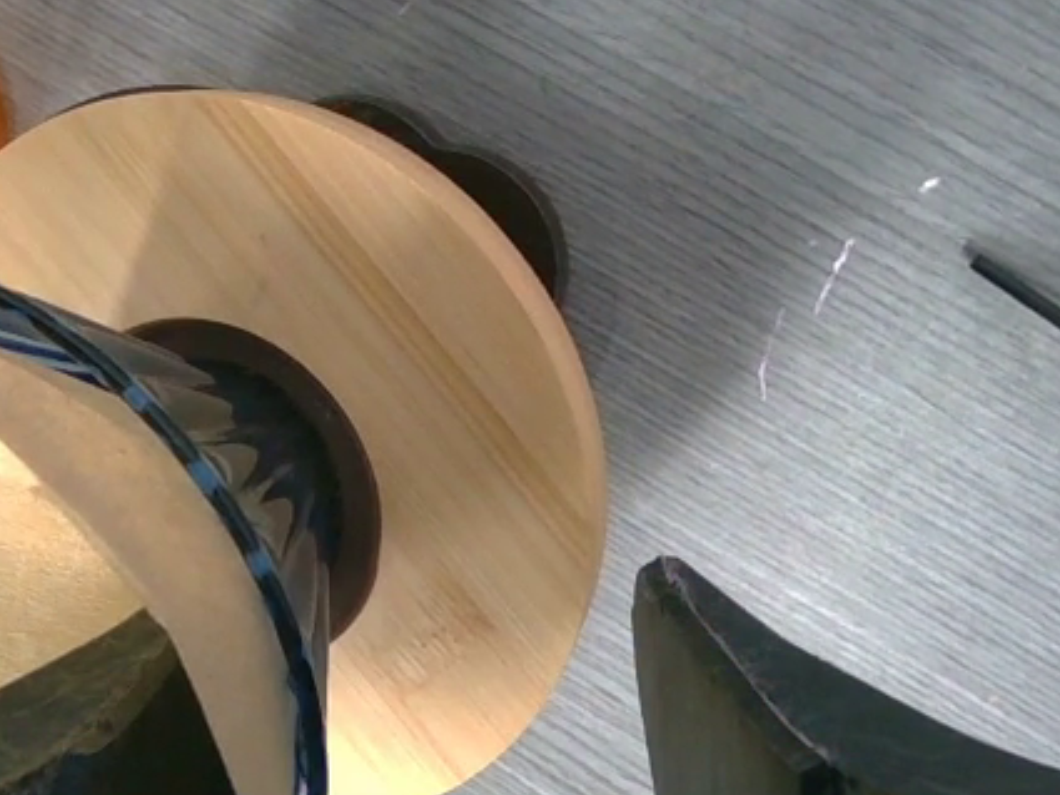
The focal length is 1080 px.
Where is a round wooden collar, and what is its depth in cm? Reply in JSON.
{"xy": [218, 208], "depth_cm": 15.1}
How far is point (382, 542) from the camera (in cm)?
16.1
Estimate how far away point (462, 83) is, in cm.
23.0
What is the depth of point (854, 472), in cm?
23.5
